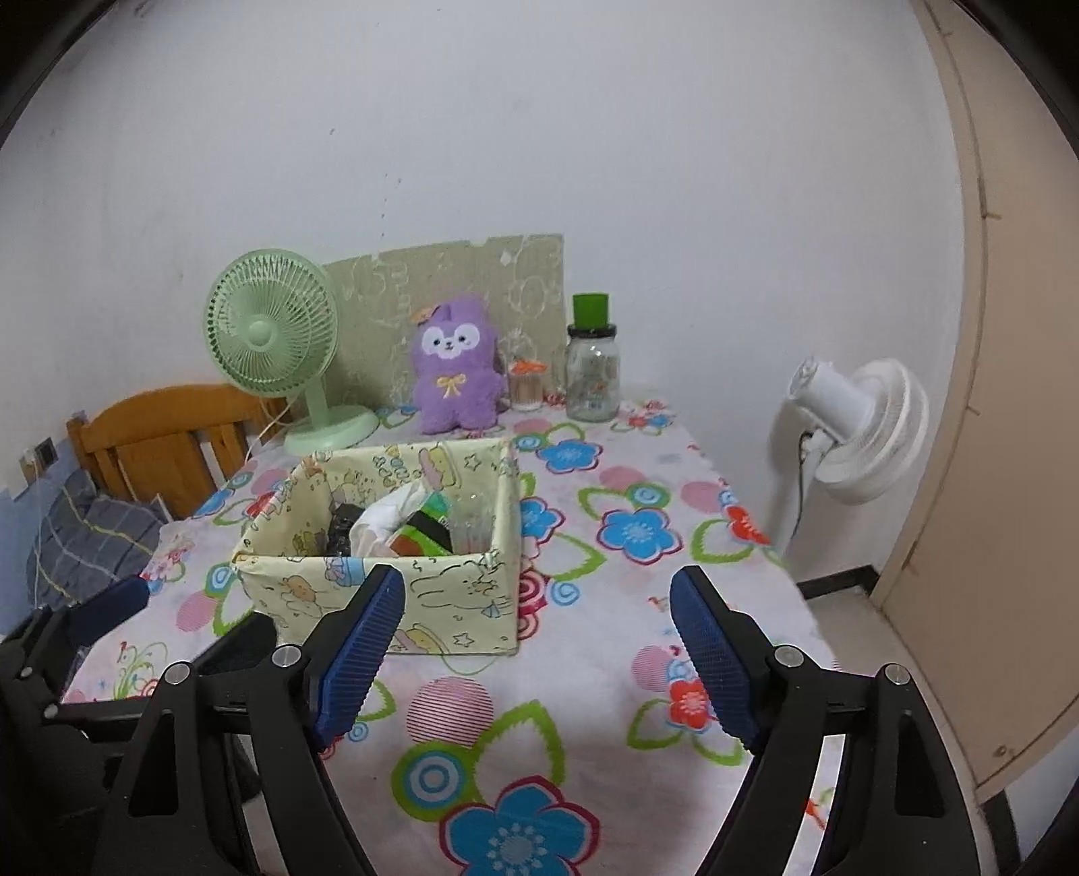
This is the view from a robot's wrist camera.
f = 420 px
Q1. Which side of the green fan is the inner side, facing the jar, in the image, right or left?
A) left
B) right
A1. B

Q2. After turning the image 90 degrees clockwise, is the jar above or below the green fan?
A) below
B) above
A2. A

